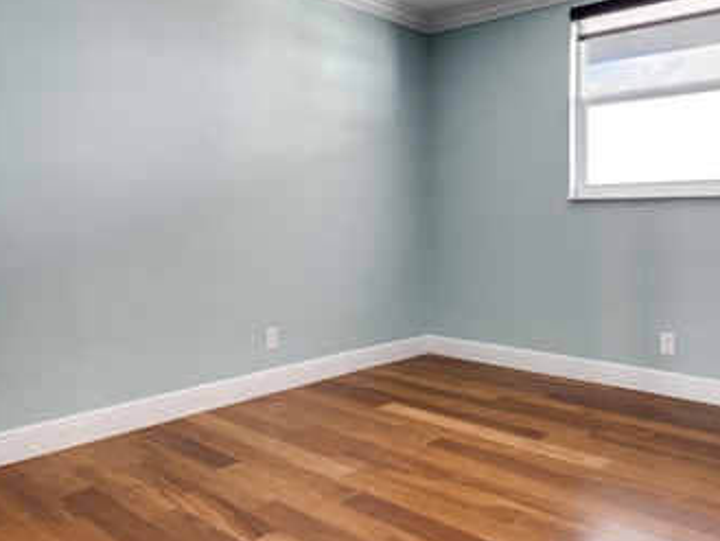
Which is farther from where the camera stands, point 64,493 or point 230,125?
point 230,125

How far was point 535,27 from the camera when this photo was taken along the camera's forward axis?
13.0ft

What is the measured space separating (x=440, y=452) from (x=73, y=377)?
5.48 feet

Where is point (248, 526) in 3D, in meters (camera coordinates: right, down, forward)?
(-0.36, 0.83, 2.19)

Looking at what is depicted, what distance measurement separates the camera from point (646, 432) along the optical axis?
2.95 metres

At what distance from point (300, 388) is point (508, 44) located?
2652mm

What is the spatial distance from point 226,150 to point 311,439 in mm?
1585

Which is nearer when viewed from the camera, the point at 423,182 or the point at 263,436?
the point at 263,436

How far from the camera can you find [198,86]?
3284 mm

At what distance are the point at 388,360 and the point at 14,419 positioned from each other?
2339mm

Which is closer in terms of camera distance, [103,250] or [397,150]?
[103,250]

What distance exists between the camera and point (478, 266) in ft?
14.5

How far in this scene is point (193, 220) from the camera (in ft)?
10.9

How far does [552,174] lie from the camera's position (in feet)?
13.0

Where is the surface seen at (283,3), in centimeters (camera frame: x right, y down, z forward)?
(-45, -160, 363)

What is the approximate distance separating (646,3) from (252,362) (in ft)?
10.2

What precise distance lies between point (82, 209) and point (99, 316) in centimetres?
50

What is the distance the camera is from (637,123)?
3.61 m

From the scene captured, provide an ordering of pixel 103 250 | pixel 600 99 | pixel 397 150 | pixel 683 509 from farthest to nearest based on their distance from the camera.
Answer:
1. pixel 397 150
2. pixel 600 99
3. pixel 103 250
4. pixel 683 509

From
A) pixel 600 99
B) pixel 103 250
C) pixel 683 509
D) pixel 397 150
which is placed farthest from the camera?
pixel 397 150

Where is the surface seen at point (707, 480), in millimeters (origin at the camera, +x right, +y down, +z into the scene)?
(1354, 807, 2403)

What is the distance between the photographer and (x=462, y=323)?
455 cm

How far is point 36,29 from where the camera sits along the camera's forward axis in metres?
2.73
